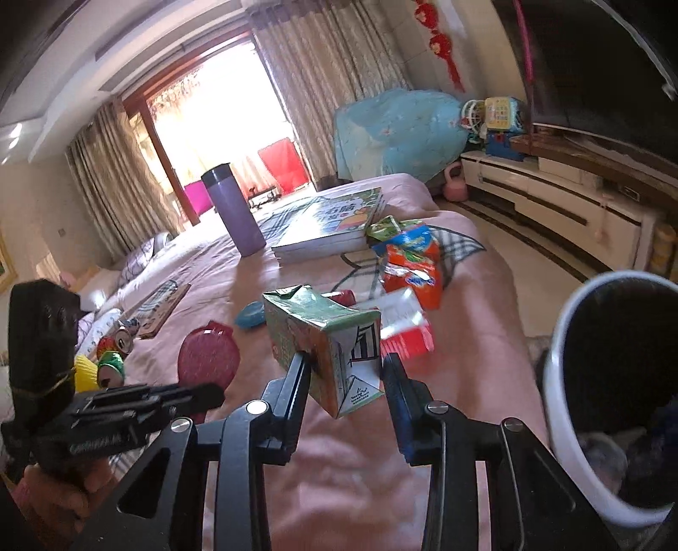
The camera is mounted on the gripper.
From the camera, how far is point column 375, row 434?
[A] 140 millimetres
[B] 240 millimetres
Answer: A
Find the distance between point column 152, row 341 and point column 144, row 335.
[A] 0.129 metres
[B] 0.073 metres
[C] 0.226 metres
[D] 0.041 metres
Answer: B
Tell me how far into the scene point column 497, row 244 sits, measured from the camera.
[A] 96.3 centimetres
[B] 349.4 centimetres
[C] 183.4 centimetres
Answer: A
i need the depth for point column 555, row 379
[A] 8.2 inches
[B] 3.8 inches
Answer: B
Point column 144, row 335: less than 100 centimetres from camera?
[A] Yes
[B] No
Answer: A
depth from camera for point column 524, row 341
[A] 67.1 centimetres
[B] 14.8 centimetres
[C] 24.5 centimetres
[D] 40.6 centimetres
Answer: B
